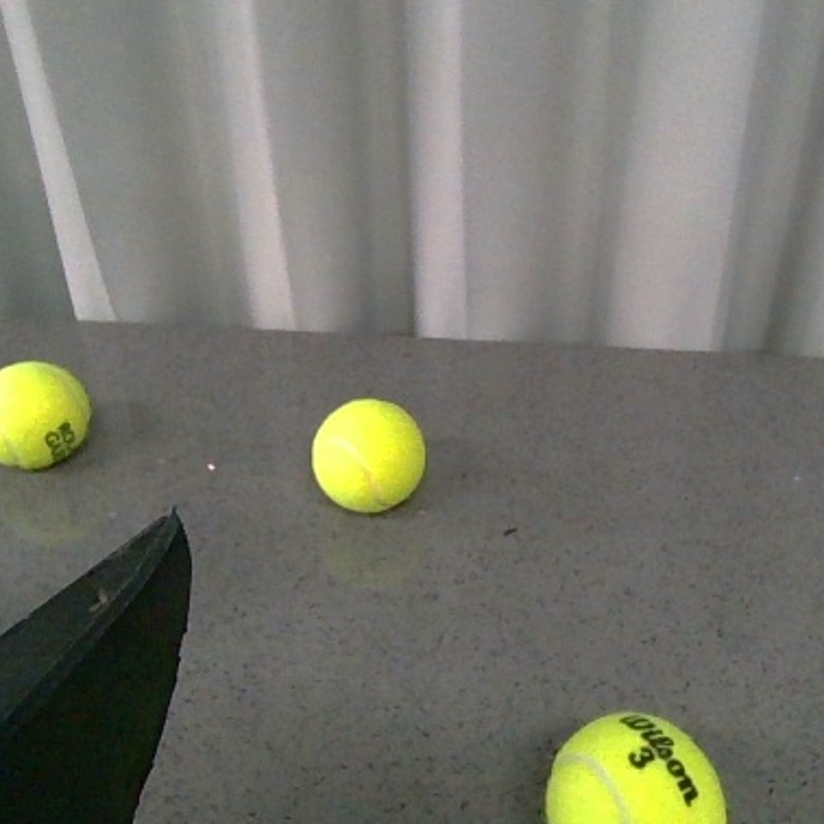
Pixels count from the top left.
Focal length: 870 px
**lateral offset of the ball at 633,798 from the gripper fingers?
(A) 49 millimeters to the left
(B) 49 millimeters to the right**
B

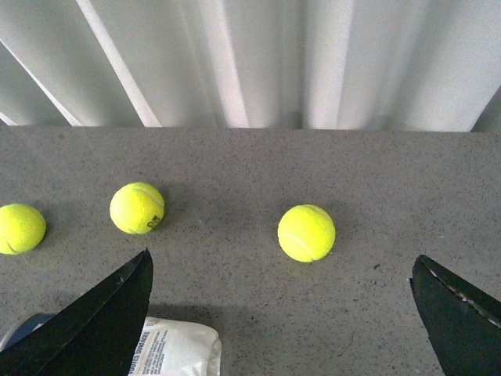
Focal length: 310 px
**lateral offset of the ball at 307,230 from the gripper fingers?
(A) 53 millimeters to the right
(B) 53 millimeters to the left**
A

